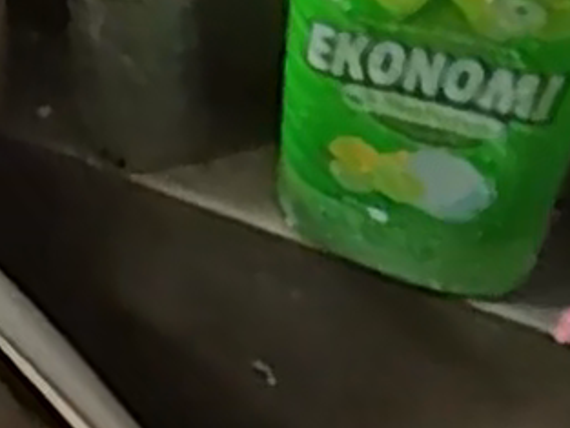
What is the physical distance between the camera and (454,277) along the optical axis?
1.574 ft

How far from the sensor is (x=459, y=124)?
41.7cm

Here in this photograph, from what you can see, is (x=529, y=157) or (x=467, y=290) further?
(x=467, y=290)

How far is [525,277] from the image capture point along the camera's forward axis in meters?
0.485

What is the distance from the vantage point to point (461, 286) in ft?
1.583

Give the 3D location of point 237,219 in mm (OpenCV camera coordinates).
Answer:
(-17, 2, 508)

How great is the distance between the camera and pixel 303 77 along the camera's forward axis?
1.431 feet

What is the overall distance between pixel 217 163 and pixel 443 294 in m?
0.102

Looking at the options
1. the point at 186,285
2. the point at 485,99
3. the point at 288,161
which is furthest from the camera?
the point at 186,285

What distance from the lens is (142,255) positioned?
0.553m

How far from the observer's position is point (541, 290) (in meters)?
0.492

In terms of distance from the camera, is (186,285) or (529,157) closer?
(529,157)

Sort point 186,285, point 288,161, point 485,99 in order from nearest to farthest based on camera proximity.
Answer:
point 485,99, point 288,161, point 186,285

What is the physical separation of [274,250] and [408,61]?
0.128 m

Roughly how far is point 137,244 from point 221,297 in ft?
0.128

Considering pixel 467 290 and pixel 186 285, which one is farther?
pixel 186 285

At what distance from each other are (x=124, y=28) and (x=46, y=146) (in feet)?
0.302

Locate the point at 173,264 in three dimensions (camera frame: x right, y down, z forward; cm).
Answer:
(-4.3, 2.0, 54.8)

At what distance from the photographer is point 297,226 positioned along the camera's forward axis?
0.498 m

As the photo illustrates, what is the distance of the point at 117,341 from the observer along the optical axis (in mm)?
627

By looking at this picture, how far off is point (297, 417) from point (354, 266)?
0.156 metres

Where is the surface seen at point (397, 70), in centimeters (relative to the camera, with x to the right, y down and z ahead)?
(3.3, -4.2, 40.8)

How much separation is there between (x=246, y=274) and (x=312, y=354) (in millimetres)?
60
